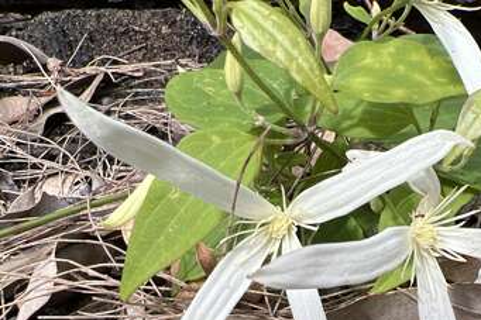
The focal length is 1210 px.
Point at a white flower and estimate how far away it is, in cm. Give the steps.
Position in the image: (257, 243)
Edge pixels: (62, 105), (316, 291)
Span in pixels = √((316 - 62)² + (291 - 105)²) = 315 px
True span ≈ 3.9 cm
Depth = focal length × true span / span in pixels = 1210 × 3.9 / 315 = 15.0 cm
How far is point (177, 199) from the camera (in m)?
0.158
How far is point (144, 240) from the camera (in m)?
0.155
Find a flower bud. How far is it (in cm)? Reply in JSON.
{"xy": [234, 69], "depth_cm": 15.7}
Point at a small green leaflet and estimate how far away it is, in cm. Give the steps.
Position in the image: (182, 209)
Edge pixels: (120, 296), (240, 133)
Span in pixels = √((240 - 120)² + (296 - 133)²) = 202 px
True span ≈ 2.6 cm
Depth = focal length × true span / span in pixels = 1210 × 2.6 / 202 = 15.6 cm
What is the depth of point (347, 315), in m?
0.176
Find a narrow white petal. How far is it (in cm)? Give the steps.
Position in the image: (162, 160)
Edge pixels: (61, 103), (267, 216)
Span in pixels = √((267 - 61)² + (216 - 103)²) = 235 px
True span ≈ 2.8 cm
Depth = focal length × true span / span in pixels = 1210 × 2.8 / 235 = 14.4 cm
